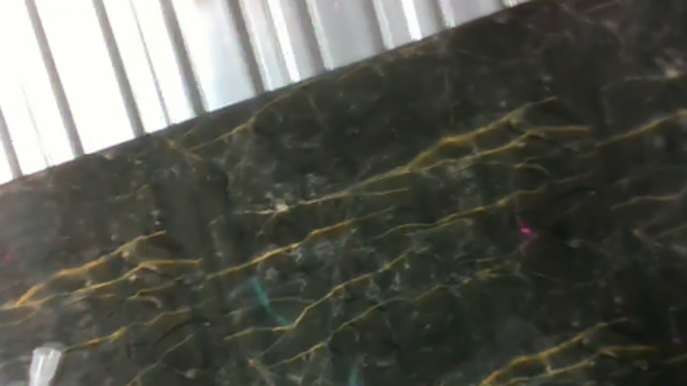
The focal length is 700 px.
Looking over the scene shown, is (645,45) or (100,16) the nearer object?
(100,16)

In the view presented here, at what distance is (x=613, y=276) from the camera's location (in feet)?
1.519

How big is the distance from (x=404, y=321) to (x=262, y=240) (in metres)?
0.105

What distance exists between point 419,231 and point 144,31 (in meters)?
0.213

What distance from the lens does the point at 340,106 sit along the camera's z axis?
0.443 meters

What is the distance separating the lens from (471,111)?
0.451 metres

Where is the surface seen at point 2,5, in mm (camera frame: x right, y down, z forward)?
(-209, -115, 423)

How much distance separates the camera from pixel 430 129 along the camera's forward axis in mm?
449

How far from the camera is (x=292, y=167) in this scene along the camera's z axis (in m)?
0.442

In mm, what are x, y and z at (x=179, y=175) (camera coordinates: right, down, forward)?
(-102, -11, 435)

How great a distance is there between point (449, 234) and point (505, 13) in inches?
5.58

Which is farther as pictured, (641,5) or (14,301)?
(641,5)

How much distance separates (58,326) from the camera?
1.411 ft

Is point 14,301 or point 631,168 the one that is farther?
point 631,168

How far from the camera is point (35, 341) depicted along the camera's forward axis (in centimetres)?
42.9

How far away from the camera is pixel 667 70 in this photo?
1.513 ft

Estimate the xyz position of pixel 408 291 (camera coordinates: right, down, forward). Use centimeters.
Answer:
(4.2, 6.3, 45.1)

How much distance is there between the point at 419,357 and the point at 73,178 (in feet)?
0.809

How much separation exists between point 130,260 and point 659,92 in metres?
0.349

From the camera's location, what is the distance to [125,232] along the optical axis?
0.433 metres

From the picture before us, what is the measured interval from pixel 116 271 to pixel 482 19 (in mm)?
278
